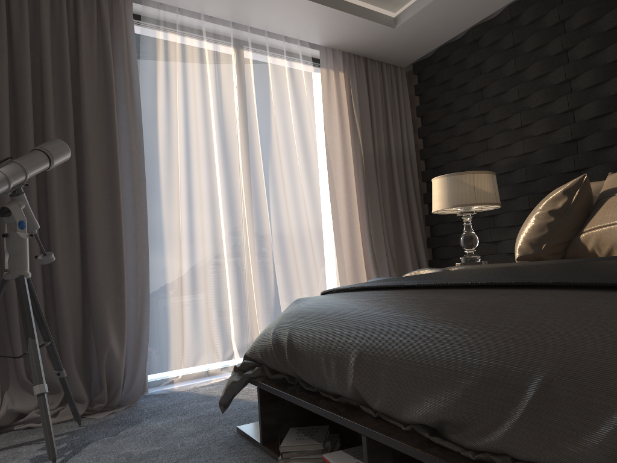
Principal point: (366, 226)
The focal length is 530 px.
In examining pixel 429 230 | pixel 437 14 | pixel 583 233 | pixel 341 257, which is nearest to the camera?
pixel 583 233

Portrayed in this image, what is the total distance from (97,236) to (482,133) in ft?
9.10

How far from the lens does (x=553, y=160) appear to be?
355 cm

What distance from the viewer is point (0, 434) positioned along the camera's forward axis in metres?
2.55

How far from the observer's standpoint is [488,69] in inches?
159

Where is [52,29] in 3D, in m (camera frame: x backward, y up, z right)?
(-3.07, 1.14, -1.82)

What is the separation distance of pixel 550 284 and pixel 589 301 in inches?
7.1

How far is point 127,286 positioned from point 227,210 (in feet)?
2.84

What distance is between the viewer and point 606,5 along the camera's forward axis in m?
3.22

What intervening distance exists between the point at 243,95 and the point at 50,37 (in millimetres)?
1235

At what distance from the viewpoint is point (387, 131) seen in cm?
477

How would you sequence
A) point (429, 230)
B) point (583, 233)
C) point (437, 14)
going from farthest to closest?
point (429, 230), point (437, 14), point (583, 233)

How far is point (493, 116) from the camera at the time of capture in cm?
402

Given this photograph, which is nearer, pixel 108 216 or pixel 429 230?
pixel 108 216

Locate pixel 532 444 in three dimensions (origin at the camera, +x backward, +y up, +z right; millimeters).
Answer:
(-944, -389, 294)

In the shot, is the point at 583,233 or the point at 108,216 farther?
the point at 108,216

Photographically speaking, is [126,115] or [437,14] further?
[437,14]

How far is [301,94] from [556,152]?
1.97 m

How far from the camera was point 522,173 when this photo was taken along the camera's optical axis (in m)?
3.78

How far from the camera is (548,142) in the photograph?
3.62 meters

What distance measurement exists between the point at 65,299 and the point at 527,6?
11.4ft

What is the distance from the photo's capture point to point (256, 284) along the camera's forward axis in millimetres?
3817

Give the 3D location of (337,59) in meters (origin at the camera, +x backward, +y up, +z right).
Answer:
(-4.42, 1.39, -0.24)
